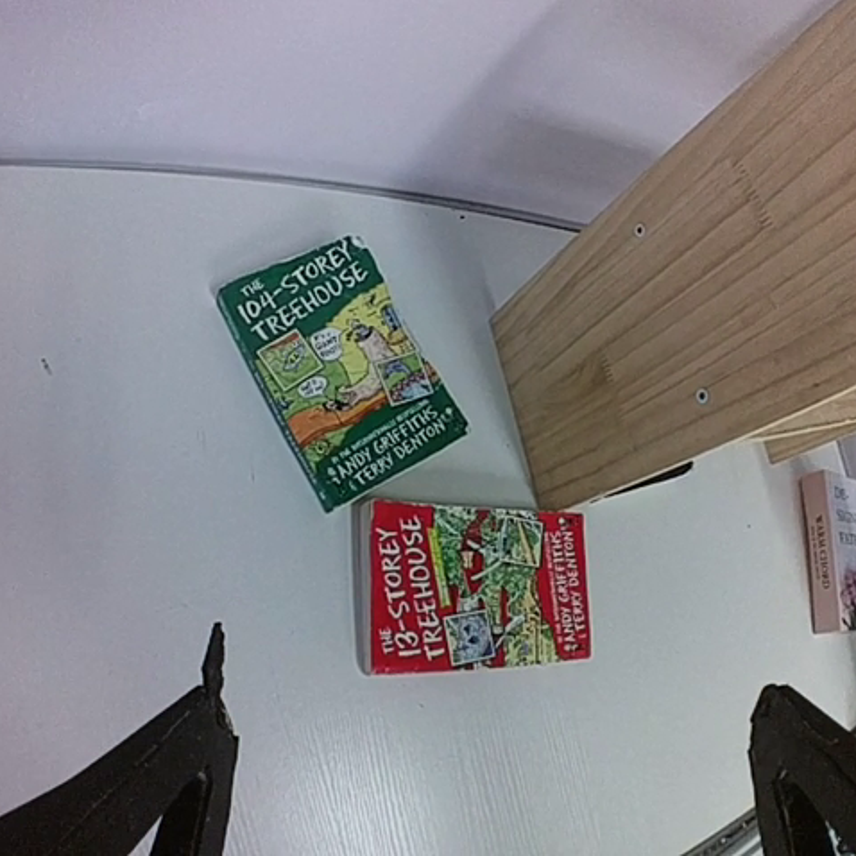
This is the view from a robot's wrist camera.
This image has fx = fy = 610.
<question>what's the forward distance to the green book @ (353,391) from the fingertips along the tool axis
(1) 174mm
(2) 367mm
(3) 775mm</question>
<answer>(2) 367mm</answer>
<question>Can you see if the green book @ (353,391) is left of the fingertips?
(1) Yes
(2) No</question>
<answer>(1) Yes</answer>
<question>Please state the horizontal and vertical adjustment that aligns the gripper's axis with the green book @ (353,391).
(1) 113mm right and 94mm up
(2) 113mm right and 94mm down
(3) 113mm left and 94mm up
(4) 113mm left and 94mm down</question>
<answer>(4) 113mm left and 94mm down</answer>
